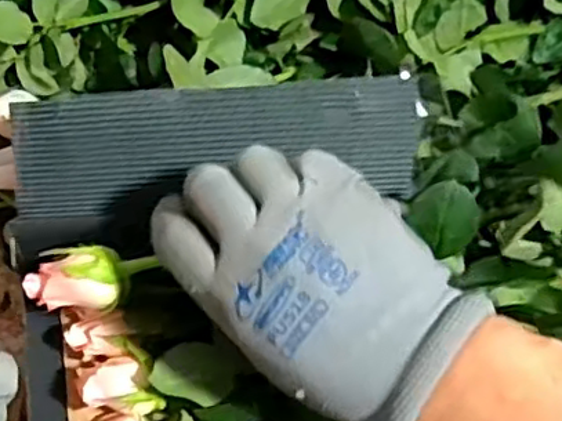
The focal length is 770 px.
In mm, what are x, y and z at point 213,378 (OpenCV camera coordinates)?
(-36, 88, 407)

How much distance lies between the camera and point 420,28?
2.043ft

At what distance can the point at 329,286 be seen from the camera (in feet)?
1.063

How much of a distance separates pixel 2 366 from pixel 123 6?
1.056ft

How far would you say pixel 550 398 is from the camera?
32.1 centimetres

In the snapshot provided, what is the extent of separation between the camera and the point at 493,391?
32.2 cm

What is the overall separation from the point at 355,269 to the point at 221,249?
54 mm

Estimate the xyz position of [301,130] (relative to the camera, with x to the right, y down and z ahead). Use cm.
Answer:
(0.7, -4.1, 42.0)

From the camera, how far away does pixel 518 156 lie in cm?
42.9

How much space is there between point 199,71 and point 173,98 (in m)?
0.140

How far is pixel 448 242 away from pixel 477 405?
0.412 ft

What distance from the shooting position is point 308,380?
329 millimetres

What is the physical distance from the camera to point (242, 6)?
0.572 metres

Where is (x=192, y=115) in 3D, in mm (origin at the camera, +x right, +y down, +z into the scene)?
(-47, -49, 407)

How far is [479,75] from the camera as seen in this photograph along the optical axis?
0.638 meters

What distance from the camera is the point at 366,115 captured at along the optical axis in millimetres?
429
